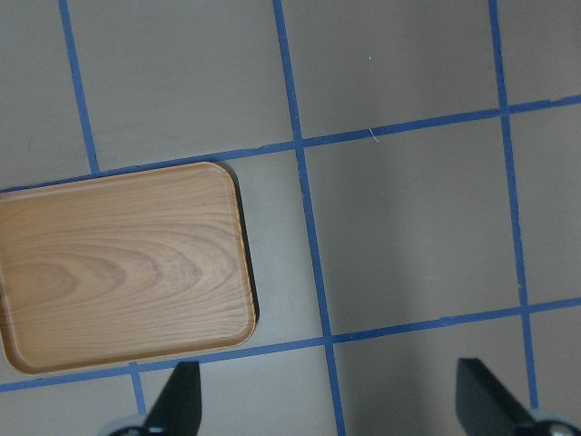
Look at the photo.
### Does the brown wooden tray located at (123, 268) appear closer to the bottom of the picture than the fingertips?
No

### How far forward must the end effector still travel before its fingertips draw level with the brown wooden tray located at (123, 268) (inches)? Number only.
13.5

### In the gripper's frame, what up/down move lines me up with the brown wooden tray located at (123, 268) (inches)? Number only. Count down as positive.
1.6

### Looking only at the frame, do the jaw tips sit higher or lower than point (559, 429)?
Higher

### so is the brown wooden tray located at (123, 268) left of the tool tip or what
Yes

